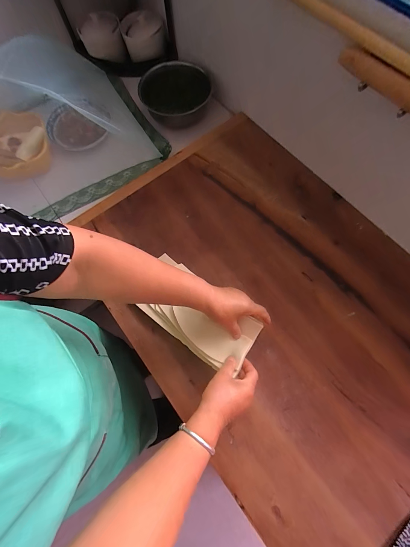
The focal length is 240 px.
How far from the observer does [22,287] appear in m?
0.228

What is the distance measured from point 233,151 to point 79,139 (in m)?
0.452

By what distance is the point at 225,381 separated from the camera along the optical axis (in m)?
0.370

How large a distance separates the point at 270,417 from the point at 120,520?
283 mm

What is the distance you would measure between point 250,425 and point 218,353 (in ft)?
0.465

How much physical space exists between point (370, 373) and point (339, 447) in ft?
0.476

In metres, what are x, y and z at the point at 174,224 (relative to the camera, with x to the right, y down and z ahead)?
(-0.071, -0.115, 0.558)

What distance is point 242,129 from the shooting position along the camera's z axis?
64.8 centimetres

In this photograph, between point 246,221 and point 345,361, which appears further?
point 246,221

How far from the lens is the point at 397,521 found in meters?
0.387

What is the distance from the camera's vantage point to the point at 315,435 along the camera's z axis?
1.399 feet

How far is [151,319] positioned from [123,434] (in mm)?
281

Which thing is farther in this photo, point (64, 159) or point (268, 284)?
point (64, 159)

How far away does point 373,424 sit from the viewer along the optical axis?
42.9 cm

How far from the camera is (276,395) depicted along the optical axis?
1.459 feet

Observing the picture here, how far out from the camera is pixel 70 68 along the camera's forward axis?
2.014 ft

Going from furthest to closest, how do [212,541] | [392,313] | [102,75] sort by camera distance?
[212,541], [102,75], [392,313]

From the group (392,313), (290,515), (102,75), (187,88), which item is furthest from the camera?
(187,88)

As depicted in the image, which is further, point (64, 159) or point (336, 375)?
point (64, 159)

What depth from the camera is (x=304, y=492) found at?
403 millimetres

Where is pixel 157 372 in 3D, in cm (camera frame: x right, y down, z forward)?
(-9.3, 19.3, 46.4)

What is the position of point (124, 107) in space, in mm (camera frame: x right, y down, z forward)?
(-232, -478, 684)

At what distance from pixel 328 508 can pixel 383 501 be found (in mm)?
92
